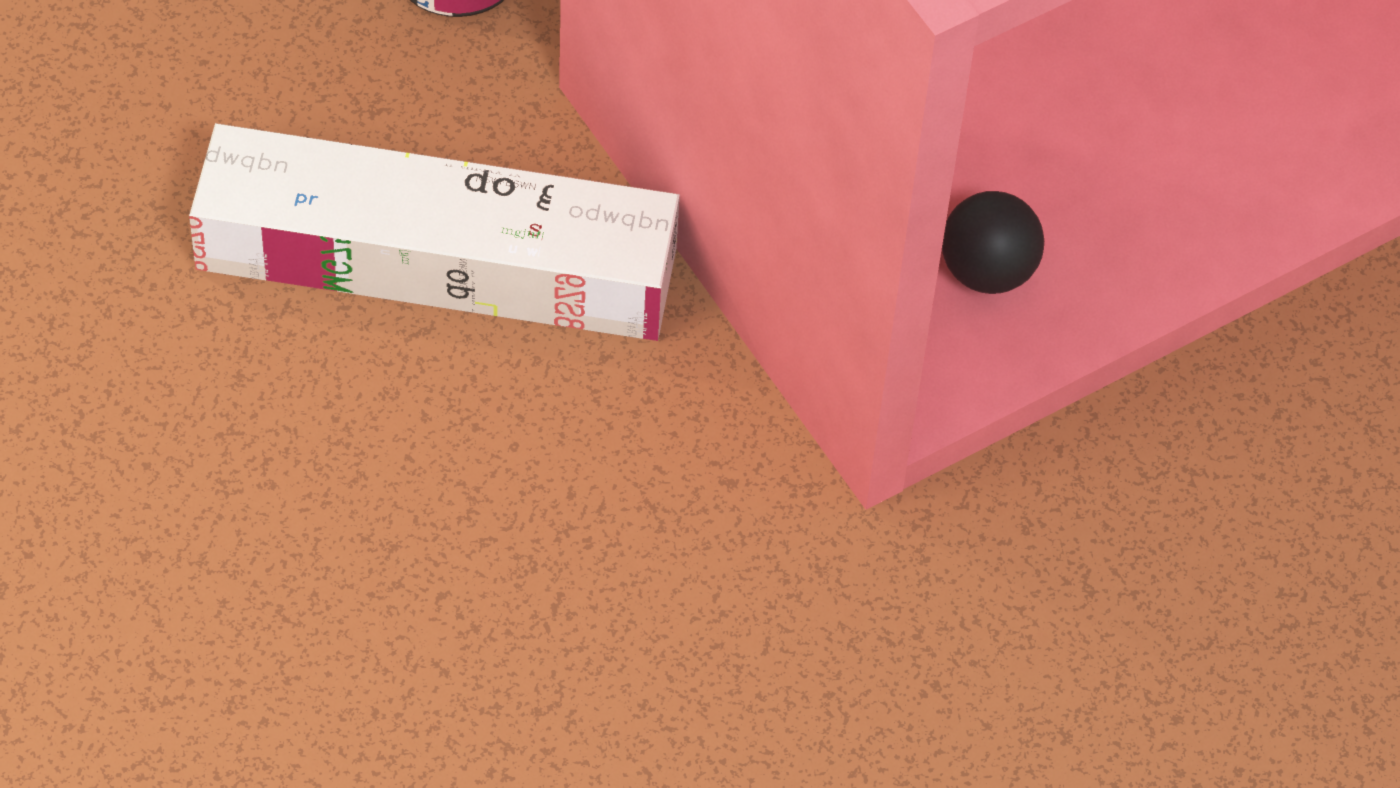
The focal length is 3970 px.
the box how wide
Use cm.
6 centimetres
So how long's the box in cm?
19 centimetres
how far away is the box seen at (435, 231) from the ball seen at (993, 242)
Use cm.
21 centimetres
